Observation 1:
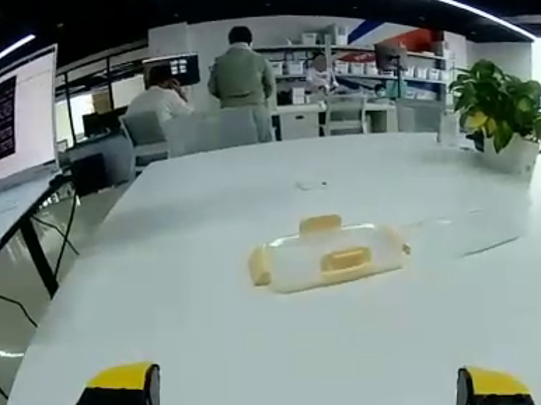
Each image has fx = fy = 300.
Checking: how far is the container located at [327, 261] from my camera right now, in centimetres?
32.0 cm

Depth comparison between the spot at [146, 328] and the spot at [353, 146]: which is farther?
The spot at [353, 146]

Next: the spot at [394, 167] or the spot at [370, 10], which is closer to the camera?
The spot at [394, 167]

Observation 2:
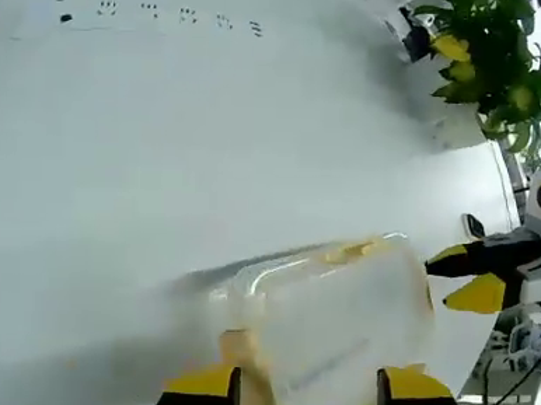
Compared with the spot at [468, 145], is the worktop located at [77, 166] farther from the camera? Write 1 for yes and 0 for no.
0

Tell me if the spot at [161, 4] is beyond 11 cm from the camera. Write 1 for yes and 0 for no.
1

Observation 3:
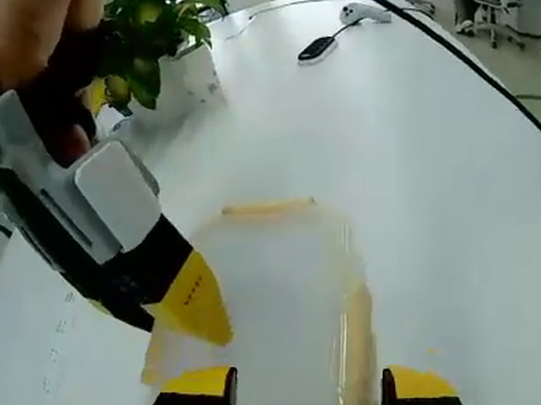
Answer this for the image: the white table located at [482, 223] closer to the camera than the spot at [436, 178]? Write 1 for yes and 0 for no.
1

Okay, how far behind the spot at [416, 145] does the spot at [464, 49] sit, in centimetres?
12.7 cm

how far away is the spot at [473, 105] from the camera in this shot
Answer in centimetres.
28.8 cm

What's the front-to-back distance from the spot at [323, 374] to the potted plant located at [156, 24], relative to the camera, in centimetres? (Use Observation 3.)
21.7 cm

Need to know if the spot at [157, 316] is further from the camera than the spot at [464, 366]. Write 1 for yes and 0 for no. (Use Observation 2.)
0

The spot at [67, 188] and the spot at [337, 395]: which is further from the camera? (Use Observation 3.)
The spot at [337, 395]

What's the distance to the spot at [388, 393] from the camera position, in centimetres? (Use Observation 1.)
18.0 cm

